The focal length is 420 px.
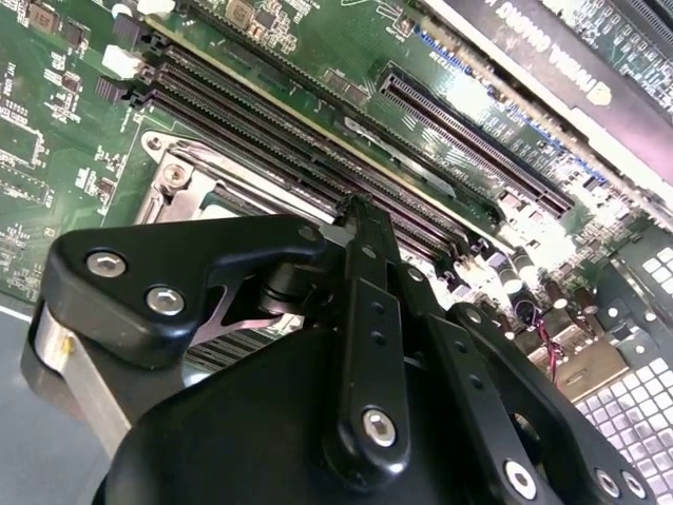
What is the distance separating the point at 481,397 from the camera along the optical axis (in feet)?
0.267

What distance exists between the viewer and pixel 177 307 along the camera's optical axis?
0.074m

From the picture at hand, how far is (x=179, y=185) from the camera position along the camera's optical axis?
0.163m

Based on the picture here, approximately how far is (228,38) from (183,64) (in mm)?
24

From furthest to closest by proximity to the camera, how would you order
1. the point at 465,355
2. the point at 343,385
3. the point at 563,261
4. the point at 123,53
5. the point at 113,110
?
the point at 563,261 > the point at 113,110 > the point at 123,53 > the point at 465,355 > the point at 343,385

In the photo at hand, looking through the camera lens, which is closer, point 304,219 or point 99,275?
point 99,275

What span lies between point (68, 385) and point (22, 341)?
0.519 ft

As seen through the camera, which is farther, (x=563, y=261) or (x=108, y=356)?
(x=563, y=261)

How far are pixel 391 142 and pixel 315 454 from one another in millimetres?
115

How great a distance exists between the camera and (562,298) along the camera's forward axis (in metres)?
0.188

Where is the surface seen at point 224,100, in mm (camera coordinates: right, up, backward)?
(-39, 53, -145)

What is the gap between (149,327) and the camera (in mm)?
68

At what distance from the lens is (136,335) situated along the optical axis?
6.8 cm

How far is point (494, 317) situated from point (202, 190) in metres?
0.148

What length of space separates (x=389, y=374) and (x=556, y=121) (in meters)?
0.060

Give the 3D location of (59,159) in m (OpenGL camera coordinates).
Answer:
(-0.110, 0.037, -0.164)

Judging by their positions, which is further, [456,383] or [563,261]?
[563,261]

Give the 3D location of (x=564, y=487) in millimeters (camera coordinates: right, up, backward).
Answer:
(45, -46, -82)

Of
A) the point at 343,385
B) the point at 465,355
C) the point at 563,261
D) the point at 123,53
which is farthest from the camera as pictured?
the point at 563,261

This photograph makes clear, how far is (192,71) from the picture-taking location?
0.144 meters

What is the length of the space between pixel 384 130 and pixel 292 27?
4.6cm

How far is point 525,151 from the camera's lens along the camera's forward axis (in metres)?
0.160

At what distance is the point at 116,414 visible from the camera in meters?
0.065
